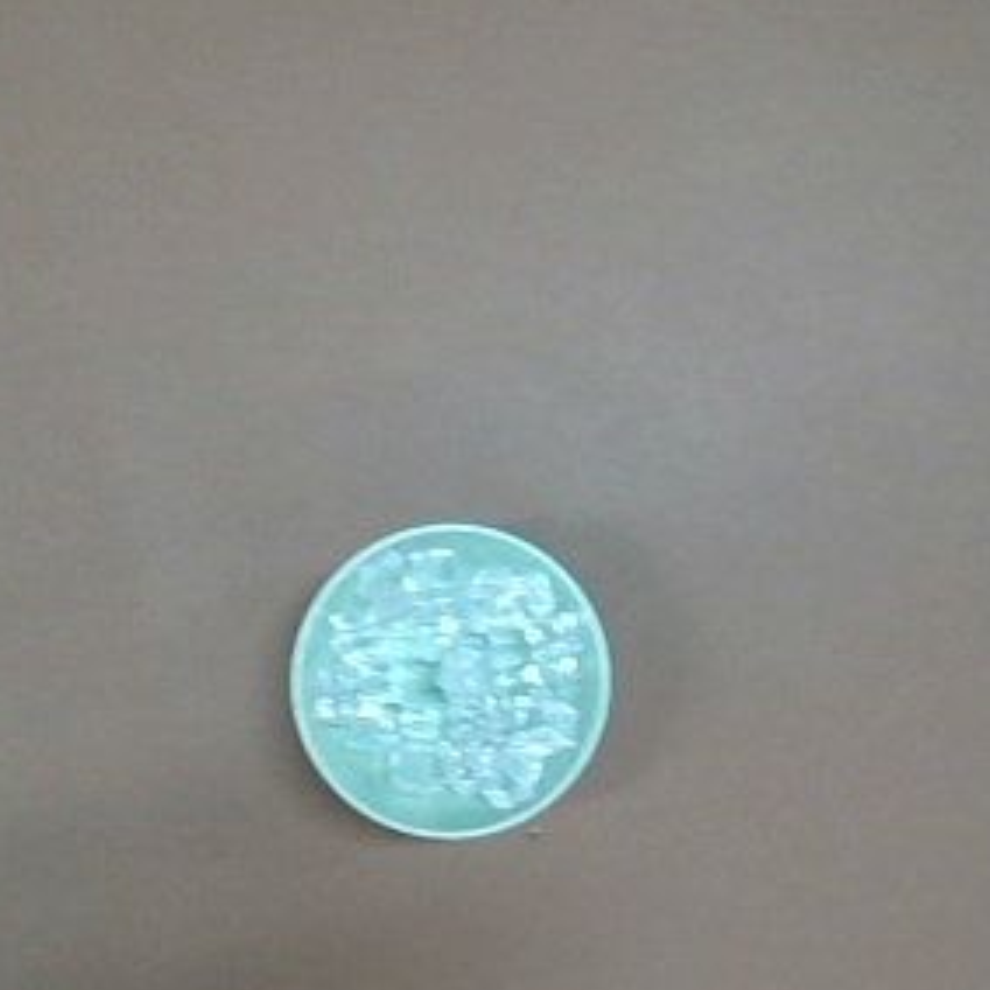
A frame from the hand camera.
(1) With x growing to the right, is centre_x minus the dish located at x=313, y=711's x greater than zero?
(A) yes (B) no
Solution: A
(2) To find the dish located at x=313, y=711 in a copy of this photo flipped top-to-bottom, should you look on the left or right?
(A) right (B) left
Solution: B
